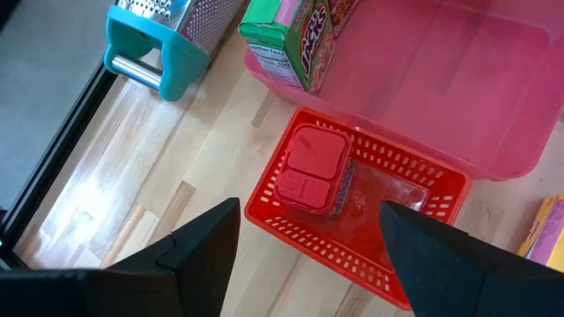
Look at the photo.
To set a cup down as far from the teal-framed grater seen at (168,36) as possible, which side of the image should it go on, right or left?
=> right
Suppose the teal-framed grater seen at (168,36) gets bumped rightward in the photo. Does that move it toward the centre?
=> yes
If the image were flipped top to bottom before planning, on which side, left or right, would the pink tray seen at (467,88) appear?
=> right
